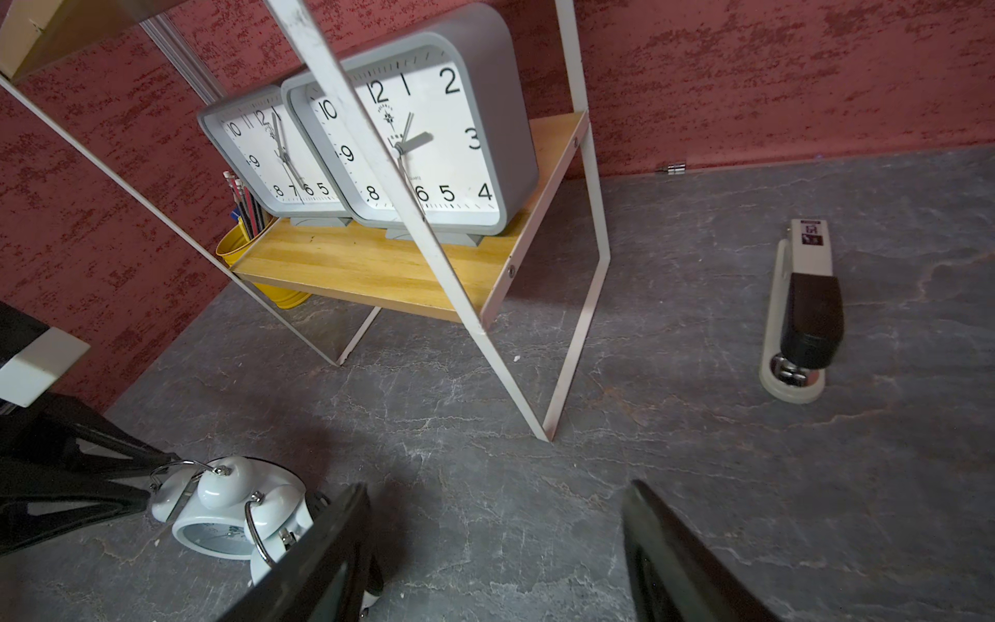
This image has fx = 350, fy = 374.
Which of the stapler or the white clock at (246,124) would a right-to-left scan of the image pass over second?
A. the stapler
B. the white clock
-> B. the white clock
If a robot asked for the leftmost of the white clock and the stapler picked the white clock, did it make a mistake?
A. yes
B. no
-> B. no
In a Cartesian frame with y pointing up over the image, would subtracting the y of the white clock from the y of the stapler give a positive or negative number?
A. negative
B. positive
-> A. negative
